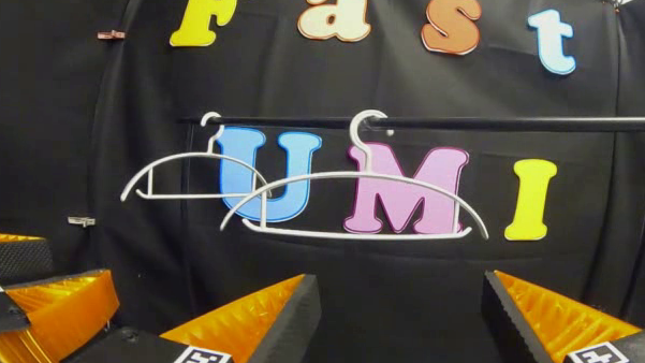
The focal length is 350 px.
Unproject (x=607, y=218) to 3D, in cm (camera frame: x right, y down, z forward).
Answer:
(101.2, 21.2, 93.6)

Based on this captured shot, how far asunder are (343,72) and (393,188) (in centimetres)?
41.8

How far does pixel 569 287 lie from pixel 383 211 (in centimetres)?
77.4

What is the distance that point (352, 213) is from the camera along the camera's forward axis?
3.260 feet

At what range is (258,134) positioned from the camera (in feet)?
3.220

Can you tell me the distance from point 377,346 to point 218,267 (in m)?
0.563

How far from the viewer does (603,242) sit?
944mm

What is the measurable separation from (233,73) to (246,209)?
0.466m

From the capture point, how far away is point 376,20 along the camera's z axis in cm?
96.3

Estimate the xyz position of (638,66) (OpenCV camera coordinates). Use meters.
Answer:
(1.154, -0.438, 0.798)

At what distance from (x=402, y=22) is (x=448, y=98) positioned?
1.046ft

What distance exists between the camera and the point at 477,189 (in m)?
0.963

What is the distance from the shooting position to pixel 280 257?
3.333 feet

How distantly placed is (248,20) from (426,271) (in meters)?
1.044

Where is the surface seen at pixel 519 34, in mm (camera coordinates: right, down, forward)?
(655, -549, 913)

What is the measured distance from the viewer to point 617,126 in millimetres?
257

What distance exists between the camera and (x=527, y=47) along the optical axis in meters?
0.912

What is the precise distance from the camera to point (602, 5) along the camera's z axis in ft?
2.838
